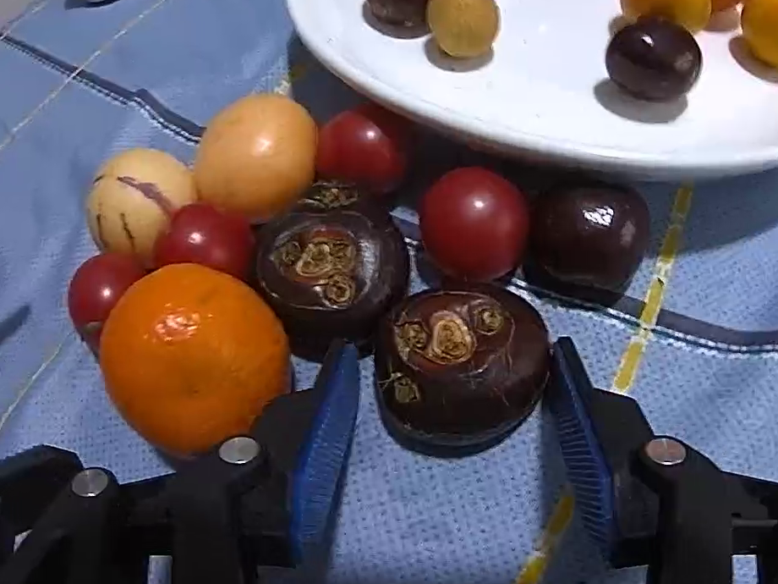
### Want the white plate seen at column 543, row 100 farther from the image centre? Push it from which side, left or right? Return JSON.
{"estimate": "left"}

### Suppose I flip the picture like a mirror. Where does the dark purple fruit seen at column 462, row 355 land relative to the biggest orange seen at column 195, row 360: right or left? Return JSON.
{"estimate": "left"}

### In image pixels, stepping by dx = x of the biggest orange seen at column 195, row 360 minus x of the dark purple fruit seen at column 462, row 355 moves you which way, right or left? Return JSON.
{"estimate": "left"}

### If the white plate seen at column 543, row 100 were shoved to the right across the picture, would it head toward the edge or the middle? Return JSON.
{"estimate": "the edge"}

